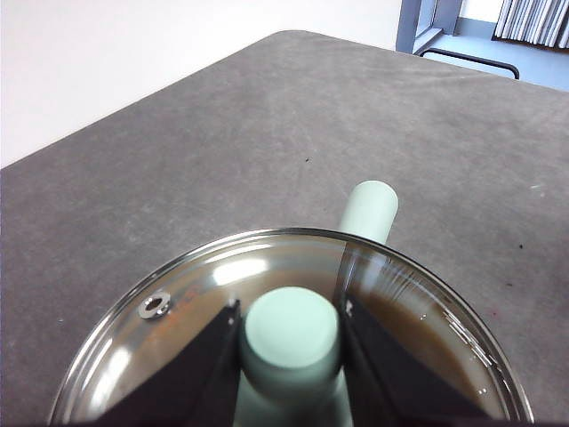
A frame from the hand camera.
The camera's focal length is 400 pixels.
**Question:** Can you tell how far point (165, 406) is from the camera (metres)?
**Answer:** approx. 0.071 metres

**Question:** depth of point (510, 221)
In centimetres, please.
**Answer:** approx. 41.1 centimetres

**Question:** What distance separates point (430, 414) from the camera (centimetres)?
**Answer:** approx. 6.7 centimetres

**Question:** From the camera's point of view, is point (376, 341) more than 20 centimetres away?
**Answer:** no

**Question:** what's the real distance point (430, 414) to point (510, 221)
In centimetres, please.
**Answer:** approx. 39.8 centimetres

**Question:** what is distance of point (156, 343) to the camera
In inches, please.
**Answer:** approx. 6.2 inches

